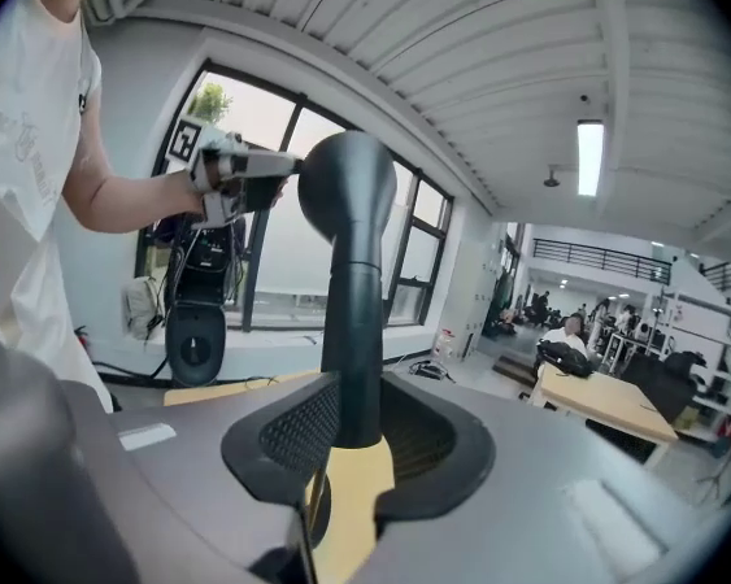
Input: What is the depth value of the surface at (400, 113)? Roughly is fine. Reply in plain English.
Output: It's roughly 1.5 m from the lens.
Input: The surface at (517, 158) or the surface at (442, 217): which one is nearer the camera? Reply in plain English.
Output: Closer: the surface at (517, 158)
Input: What depth does the camera see the surface at (487, 122) at? Roughly is fine. Reply in plain English.
Output: It's roughly 1.4 m from the lens.
Input: How far into the scene is the surface at (266, 344), counting from the camera? Roughly is fine. Reply in plain English.
Output: Close to 1.6 m.
Input: How far into the scene is the surface at (434, 188), counting from the camera? Roughly is fine. Reply in plain English.
Output: Its depth is about 2.6 m.
Input: How far apart, point to point, are the surface at (517, 158) and the surface at (442, 217)? Roughly is fine. Reply in plain English.
Output: Just about 1.4 m.
Input: Find the real distance, not the image one, between the surface at (400, 113) and the surface at (434, 188). Roughly is fine. Reply in plain English.
Output: Roughly 1.3 m in a straight line.
Input: how far between the surface at (230, 216) and the surface at (266, 344)
Roughly is fine. Reply in plain English.
Output: I'd say 1.6 m.
